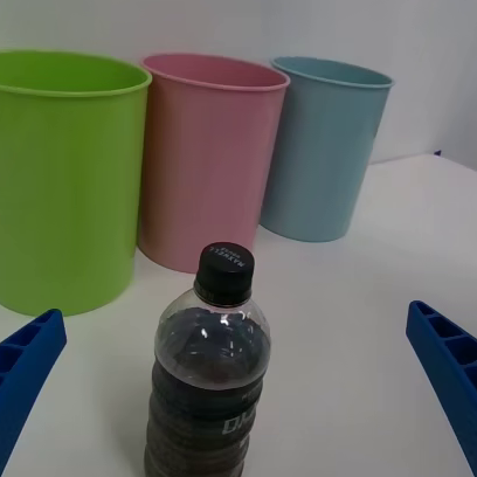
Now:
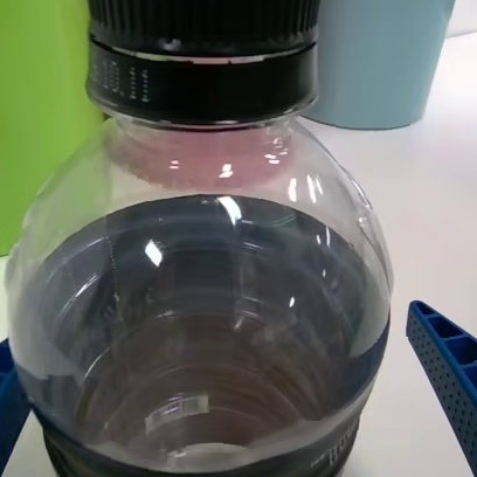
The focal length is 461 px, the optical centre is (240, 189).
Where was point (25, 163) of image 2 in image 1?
[99, 261]
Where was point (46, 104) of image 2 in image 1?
[116, 229]
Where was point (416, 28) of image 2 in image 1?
[341, 181]
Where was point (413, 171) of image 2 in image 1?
[332, 275]
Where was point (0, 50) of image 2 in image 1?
[101, 203]
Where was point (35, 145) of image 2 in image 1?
[106, 251]
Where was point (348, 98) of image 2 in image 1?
[296, 220]
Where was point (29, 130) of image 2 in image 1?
[105, 243]
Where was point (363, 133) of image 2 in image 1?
[304, 243]
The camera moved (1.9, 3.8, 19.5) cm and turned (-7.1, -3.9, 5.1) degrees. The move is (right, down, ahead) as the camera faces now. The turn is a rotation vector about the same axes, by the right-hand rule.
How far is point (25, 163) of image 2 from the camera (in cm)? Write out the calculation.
Match in image 1: (99, 261)
Lens distortion: small
Without the rotation = (99, 261) rotated by (7.1, 3.9, -5.1) degrees = (138, 213)
Disparity in x = 138 - 25 = 113 px
Pixels from centre = 138 - 240 = -102 px
Depth = (focal length * move right - pixels from centre * move ahead) / disparity = (461 * 1.9 - (-102) * 19.5) / 113 = (875.9 - (-1989)) / 113 = 2864.9 / 113 = 25.4 cm
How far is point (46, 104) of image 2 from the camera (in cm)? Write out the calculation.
Match in image 1: (116, 229)
Lens distortion: small
Without the rotation = (116, 229) rotated by (7.1, 3.9, -5.1) degrees = (151, 181)
Disparity in x = 151 - 46 = 105 px
Pixels from centre = 151 - 240 = -89 px
Depth = (focal length * move right - pixels from centre * move ahead) / disparity = (461 * 1.9 - (-89) * 19.5) / 105 = (875.9 - (-1735.5)) / 105 = 2611.4 / 105 = 24.9 cm
